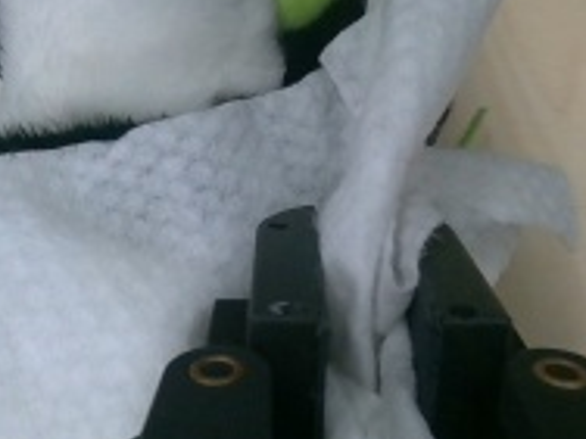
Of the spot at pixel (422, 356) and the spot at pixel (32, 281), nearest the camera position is the spot at pixel (422, 356).
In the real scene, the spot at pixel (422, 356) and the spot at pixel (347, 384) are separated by 10 mm, point to point.
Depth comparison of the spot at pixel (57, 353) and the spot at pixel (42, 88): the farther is the spot at pixel (42, 88).
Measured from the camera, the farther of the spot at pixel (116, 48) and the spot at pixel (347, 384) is the spot at pixel (116, 48).
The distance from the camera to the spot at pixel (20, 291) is 100 mm.
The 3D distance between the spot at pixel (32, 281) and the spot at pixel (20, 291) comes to 2 mm.
